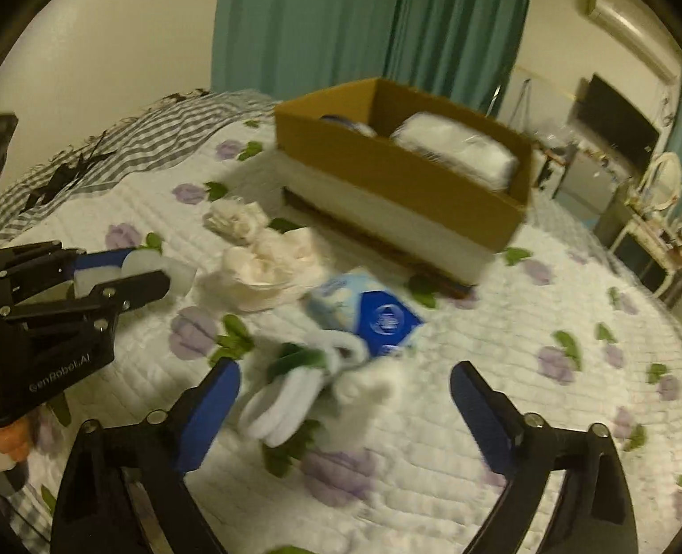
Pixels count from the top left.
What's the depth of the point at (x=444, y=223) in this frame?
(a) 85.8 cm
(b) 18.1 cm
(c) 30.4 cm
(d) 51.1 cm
(b)
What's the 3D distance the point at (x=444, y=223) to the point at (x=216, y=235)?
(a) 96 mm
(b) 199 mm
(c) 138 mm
(b)
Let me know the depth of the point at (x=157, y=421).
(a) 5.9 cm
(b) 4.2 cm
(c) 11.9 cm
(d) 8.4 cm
(a)
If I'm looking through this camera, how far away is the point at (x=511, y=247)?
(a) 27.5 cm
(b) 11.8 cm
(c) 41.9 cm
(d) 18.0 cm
(a)
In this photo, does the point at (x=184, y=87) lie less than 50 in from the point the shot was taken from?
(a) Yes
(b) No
(a)
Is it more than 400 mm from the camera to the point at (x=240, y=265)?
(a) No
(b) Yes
(a)
